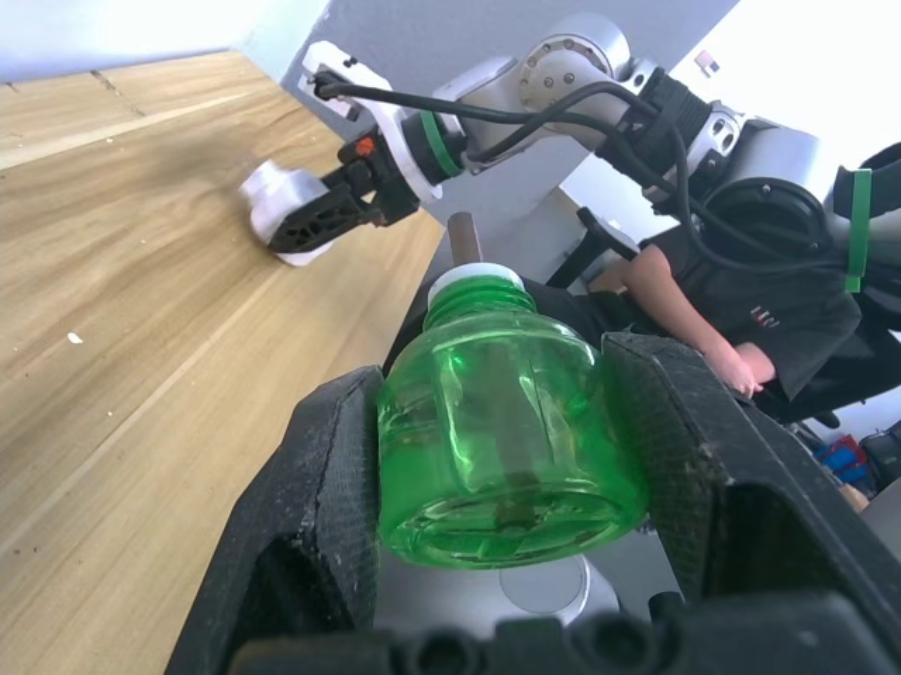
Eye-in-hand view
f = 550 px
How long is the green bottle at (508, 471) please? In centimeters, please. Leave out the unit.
5.6
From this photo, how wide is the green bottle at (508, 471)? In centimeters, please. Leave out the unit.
3.5
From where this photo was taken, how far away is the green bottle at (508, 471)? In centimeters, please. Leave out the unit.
7.2
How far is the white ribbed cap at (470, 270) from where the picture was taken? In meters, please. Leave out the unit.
0.116
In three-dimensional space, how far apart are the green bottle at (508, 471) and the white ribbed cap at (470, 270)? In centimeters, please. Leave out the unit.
5.4
